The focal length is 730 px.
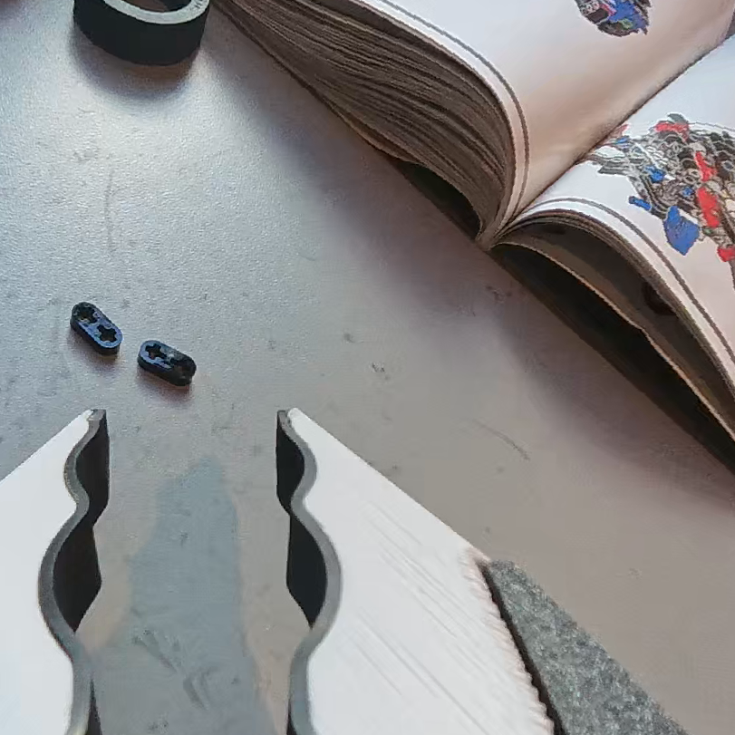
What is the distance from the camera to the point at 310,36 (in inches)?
10.45

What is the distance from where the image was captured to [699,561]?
0.235m

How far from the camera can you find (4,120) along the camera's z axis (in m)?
0.208

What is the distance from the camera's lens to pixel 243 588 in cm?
16.4
